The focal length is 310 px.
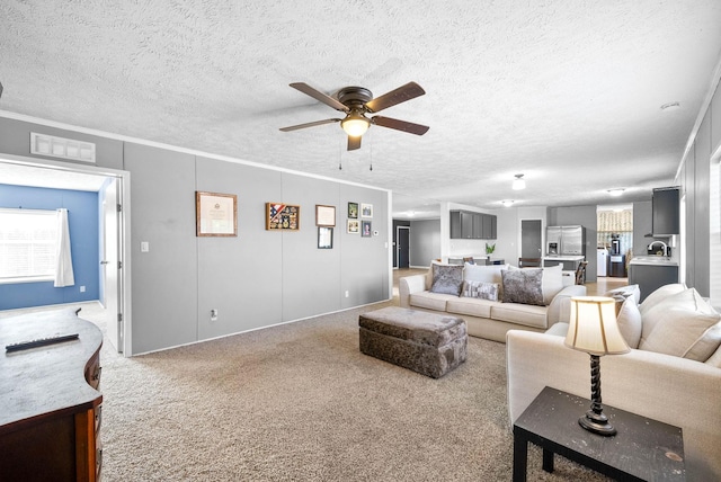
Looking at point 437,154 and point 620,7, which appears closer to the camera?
point 620,7

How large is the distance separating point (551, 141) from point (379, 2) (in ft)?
9.39

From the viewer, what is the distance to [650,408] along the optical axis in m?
1.49

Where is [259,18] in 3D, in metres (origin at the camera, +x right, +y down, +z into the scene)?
(-0.51, -1.12, 1.59)

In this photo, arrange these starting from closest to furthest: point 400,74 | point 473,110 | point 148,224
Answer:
1. point 400,74
2. point 473,110
3. point 148,224

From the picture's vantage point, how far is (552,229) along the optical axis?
9680mm

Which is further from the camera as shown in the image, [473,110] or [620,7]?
[473,110]

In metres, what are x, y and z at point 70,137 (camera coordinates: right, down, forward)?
(-2.78, -0.99, 3.02)

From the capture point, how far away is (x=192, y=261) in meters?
3.85

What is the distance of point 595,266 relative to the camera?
30.3ft

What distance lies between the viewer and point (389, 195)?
6586mm

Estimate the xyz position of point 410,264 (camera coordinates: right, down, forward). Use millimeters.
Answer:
(2203, 1015, 13828)

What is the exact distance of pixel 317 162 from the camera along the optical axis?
4383 millimetres

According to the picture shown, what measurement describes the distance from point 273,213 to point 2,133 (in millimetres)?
2667

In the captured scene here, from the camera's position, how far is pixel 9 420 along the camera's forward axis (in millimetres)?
837

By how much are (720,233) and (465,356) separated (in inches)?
85.7

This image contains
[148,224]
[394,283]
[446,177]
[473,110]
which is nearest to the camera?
[473,110]

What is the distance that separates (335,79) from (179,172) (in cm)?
256

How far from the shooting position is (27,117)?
2787mm

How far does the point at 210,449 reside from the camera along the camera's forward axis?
1893 millimetres

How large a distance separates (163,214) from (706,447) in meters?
4.56

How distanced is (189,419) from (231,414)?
11.0 inches

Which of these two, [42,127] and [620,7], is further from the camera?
[42,127]
